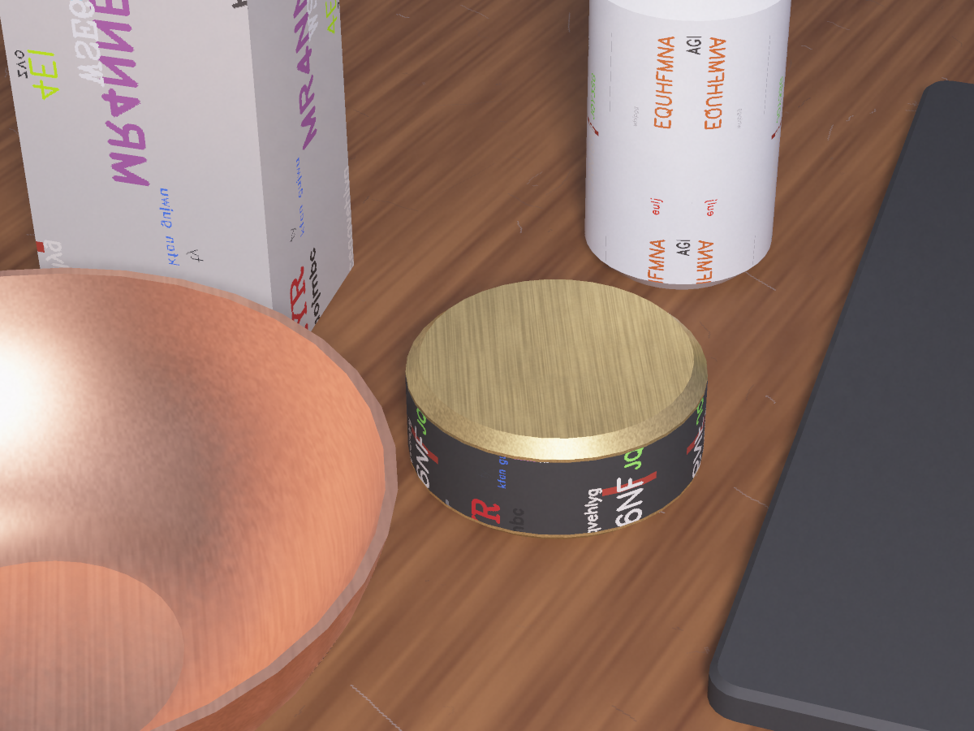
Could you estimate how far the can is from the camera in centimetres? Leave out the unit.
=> 57.2
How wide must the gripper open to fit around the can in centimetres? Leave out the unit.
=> 8.3
